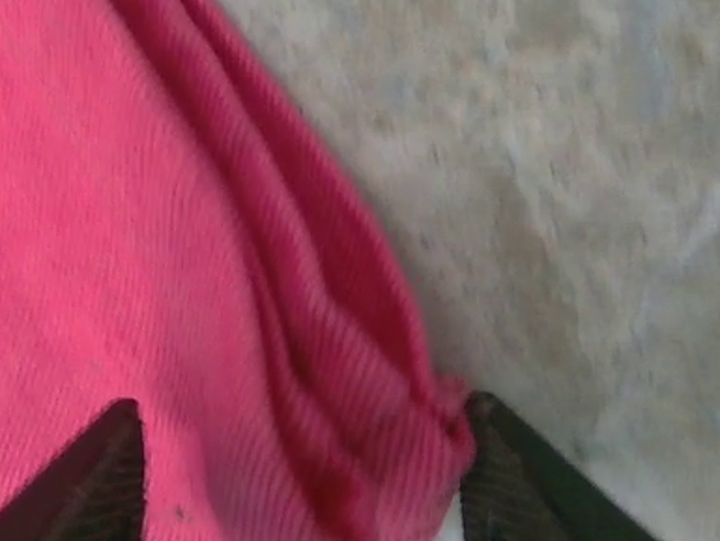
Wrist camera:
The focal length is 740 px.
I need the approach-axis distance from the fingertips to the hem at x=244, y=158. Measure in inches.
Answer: 0.7 in
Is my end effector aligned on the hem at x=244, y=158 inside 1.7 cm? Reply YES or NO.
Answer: NO
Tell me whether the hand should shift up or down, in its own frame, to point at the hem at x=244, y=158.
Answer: up
